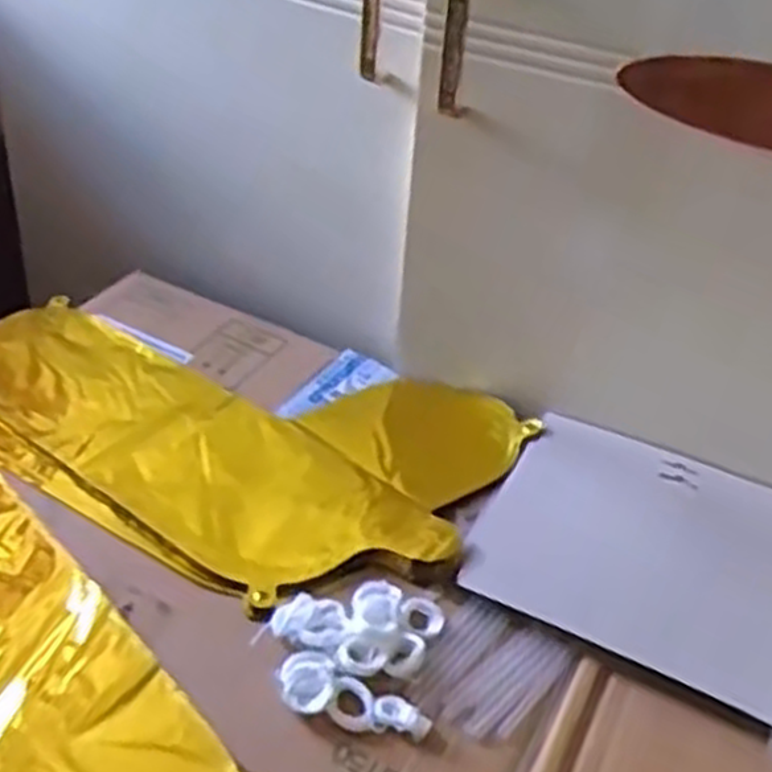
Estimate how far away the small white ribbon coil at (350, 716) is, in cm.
50.3
